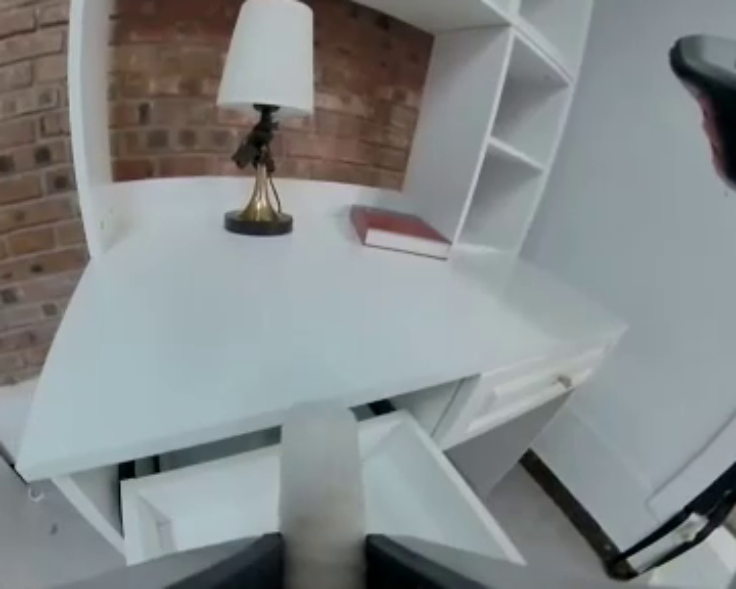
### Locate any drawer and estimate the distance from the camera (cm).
<436, 495>, 32 cm

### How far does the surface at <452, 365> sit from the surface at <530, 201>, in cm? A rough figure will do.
76 cm

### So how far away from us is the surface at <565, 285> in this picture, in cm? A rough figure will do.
79 cm

